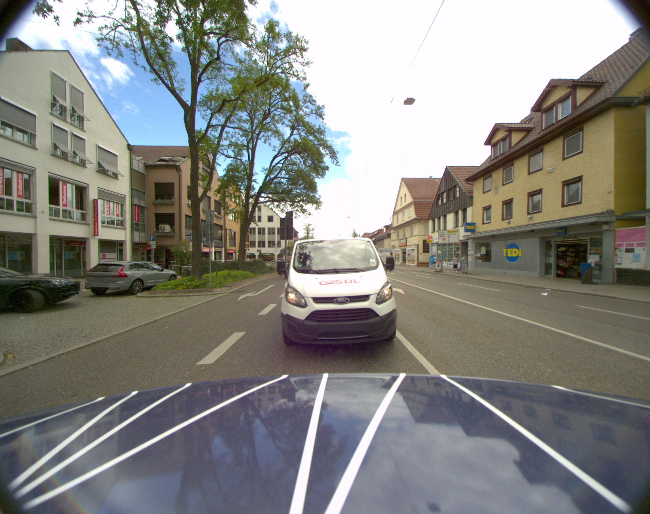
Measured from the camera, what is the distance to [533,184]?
50.0 feet

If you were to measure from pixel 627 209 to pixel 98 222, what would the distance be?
32.4 metres

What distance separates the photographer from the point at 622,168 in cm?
1096

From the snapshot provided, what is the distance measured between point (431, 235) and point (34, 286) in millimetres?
32395

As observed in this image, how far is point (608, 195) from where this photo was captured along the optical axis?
36.6 feet

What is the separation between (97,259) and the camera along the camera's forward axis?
58.3 ft

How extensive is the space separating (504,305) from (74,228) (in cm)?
2548

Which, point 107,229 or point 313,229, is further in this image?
point 313,229

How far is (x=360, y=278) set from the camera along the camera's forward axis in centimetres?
383

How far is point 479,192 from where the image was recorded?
20649 millimetres

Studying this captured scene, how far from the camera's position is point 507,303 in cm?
755

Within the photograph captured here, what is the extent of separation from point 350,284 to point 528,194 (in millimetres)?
18616

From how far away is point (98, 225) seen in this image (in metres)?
17.4

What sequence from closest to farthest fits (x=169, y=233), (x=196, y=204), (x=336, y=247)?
(x=336, y=247)
(x=196, y=204)
(x=169, y=233)

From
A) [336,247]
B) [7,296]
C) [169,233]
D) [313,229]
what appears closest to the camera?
[336,247]

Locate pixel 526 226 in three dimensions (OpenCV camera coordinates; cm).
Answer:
(1378, -226, 1569)

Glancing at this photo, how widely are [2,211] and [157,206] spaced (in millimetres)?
11987

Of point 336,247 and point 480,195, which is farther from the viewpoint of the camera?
point 480,195

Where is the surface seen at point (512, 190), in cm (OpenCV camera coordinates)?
(1387, -512, 1695)

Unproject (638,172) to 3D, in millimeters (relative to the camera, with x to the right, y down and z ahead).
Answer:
(14957, -4148, 10938)

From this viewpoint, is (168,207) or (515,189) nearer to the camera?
(515,189)

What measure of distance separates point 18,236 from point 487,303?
25.8 m

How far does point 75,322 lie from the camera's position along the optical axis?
6745 millimetres
